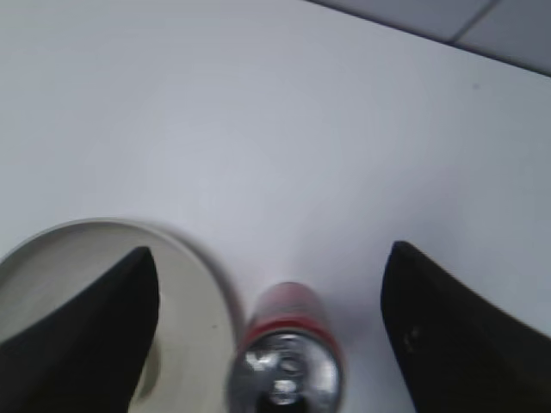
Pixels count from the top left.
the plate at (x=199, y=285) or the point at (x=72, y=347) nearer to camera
the point at (x=72, y=347)
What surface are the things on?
A plain white tabletop
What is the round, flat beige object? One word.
Plate
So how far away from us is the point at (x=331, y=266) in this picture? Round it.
12 inches
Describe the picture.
A blurry view from above shows a red can and a beige plate on a white surface, with two dark gripper fingers in front.
